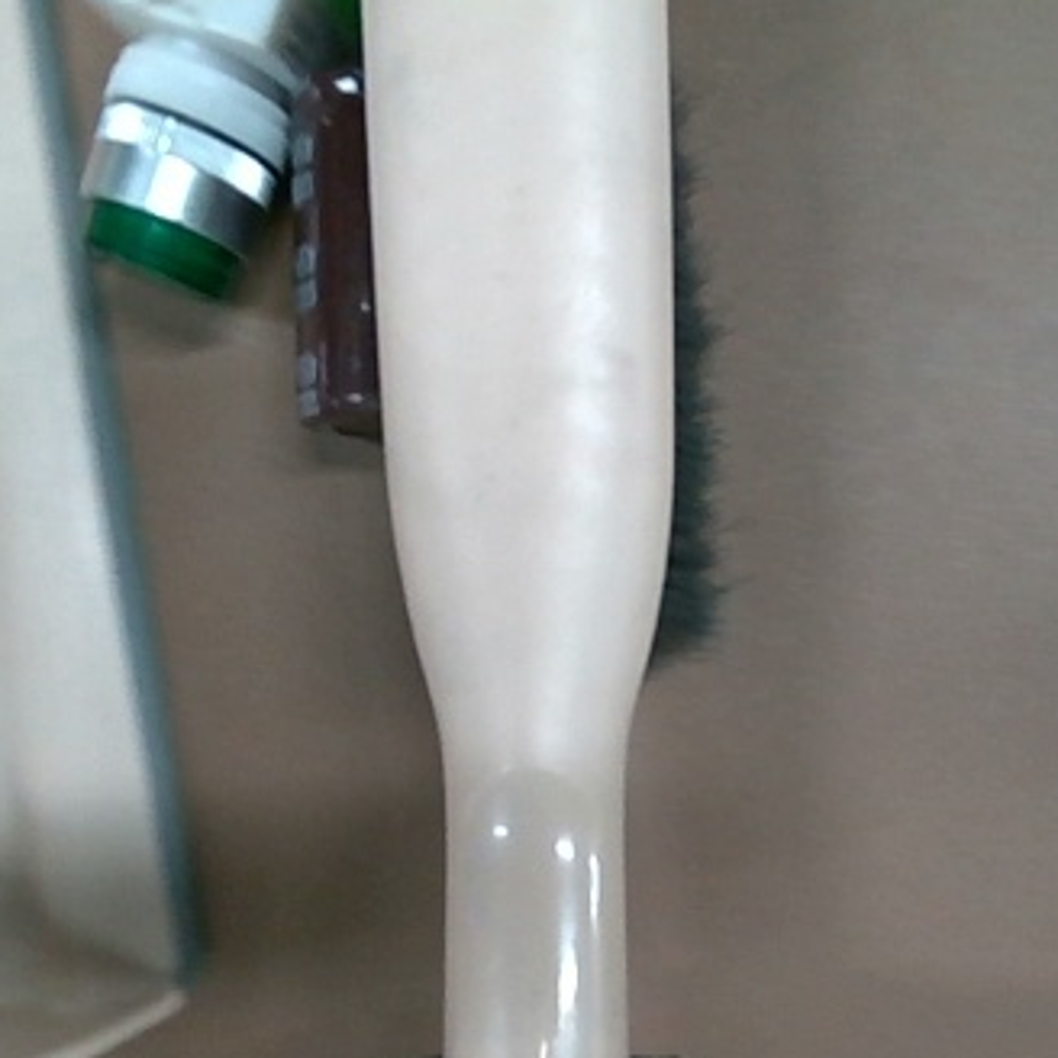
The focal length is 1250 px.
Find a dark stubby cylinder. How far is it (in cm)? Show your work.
Pixel: (340, 269)
Edge pixels: (326, 76), (340, 431)
Apparent size = sqrt((340 - 326)**2 + (431 - 76)**2) = 355 px
Real size ~ 5.0 cm
Depth = focal length * real size / apparent size = 1250 * 5.0 / 355 = 17.6 cm
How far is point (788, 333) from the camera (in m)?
0.195
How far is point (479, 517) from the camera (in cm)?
15.5
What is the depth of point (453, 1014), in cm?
15.5
